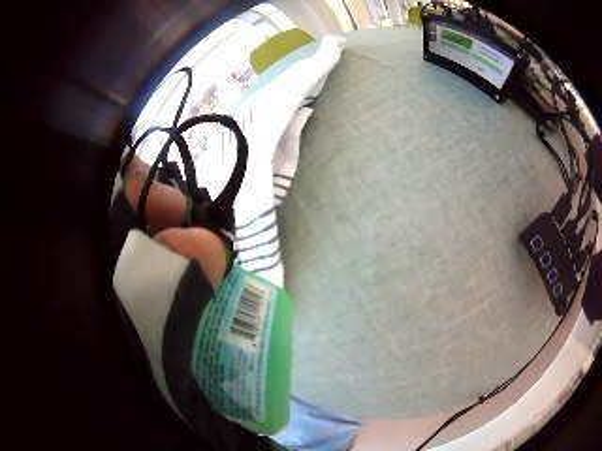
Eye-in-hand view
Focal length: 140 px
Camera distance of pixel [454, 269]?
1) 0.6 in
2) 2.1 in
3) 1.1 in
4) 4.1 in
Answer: 4)
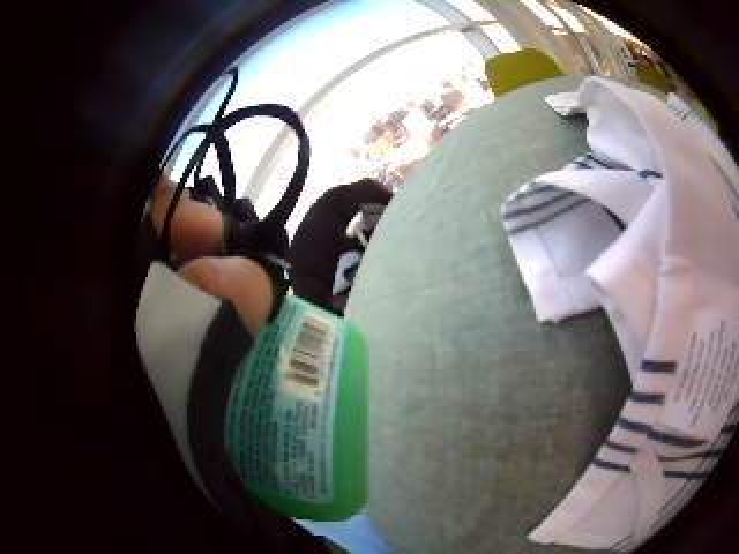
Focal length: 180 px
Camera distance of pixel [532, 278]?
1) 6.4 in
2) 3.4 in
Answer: 2)
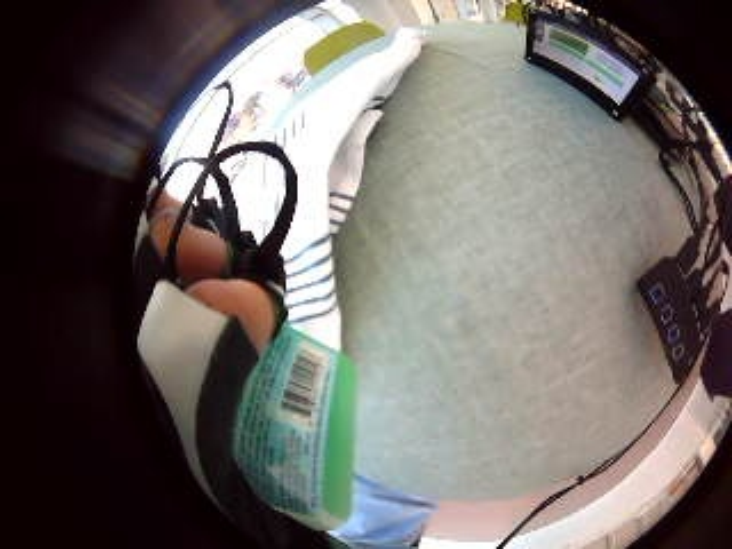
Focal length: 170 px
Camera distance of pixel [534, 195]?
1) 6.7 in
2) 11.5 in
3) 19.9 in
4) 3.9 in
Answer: 4)
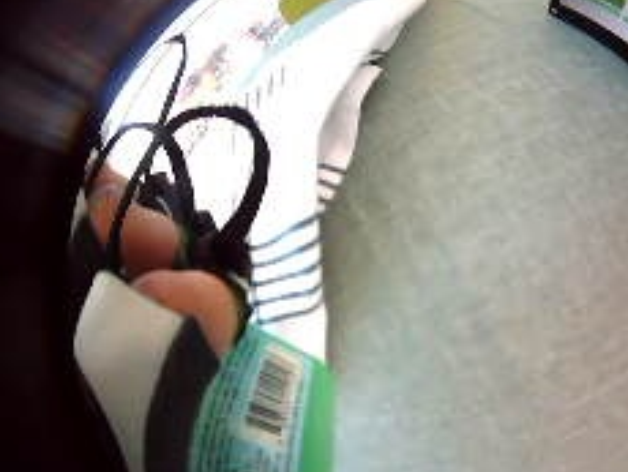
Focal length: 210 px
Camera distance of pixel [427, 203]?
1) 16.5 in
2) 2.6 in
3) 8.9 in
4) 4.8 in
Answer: 4)
